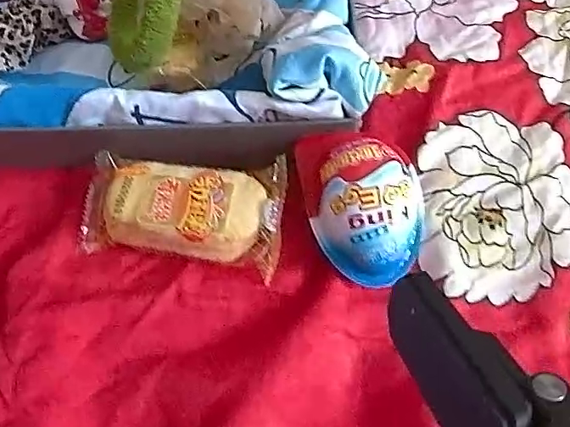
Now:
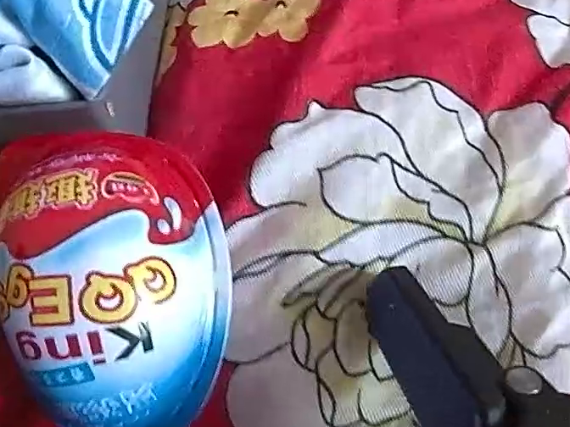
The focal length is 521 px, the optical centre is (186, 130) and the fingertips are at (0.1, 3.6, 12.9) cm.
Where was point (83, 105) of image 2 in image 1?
[350, 120]
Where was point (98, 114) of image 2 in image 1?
[355, 125]
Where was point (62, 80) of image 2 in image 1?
[344, 107]
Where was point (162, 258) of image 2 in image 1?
[408, 182]
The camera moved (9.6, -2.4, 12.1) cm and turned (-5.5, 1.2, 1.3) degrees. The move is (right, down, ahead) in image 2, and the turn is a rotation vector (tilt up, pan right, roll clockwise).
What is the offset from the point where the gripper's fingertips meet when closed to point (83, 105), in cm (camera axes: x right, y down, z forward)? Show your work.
Match in image 1: (350, 120)
Lens distortion: small
Without the rotation = (350, 120) rotated by (5.5, -1.2, -1.3) degrees = (338, 66)
Shift in x = 338 - 83 = 255 px
Pixels from centre = 338 - 186 = 152 px
Depth = (focal length · move right - pixels from centre · move ahead) / shift = (521 · 9.6 - 152 · 12.1) / 255 = (5001.6 - 1839.2) / 255 = 3162.4 / 255 = 12.4 cm
Right of the camera = (x - centre x) · depth / focal length = (83 - 186) · 12.4 / 521 = -2.5 cm
Down from the camera = (y - centre y) · depth / focal length = (105 - 130) · 12.4 / 521 = -0.6 cm
Offset = (right, down, depth) - fingertips = (-2.5, -0.6, 12.4) - (0.1, 3.6, 12.9) = (-2.6, -4.2, -0.5) cm
Between the fingers? no
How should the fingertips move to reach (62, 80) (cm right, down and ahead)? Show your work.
Match in image 1: (344, 107)
Lens distortion: small
Without the rotation = (344, 107) rotated by (5.5, -1.2, -1.3) degrees = (332, 53)
Shift in x = 332 - 62 = 270 px
Pixels from centre = 332 - 186 = 146 px
Depth = (focal length · move right - pixels from centre · move ahead) / shift = (521 · 9.6 - 146 · 12.1) / 270 = (5001.6 - 1766.6) / 270 = 3235 / 270 = 12.0 cm
Right of the camera = (x - centre x) · depth / focal length = (62 - 186) · 12.0 / 521 = -2.9 cm
Down from the camera = (y - centre y) · depth / focal length = (80 - 130) · 12.0 / 521 = -1.2 cm
Offset = (right, down, depth) - fingertips = (-2.9, -1.2, 12.0) - (0.1, 3.6, 12.9) = (-3.0, -4.8, -0.9) cm
Between the fingers? no
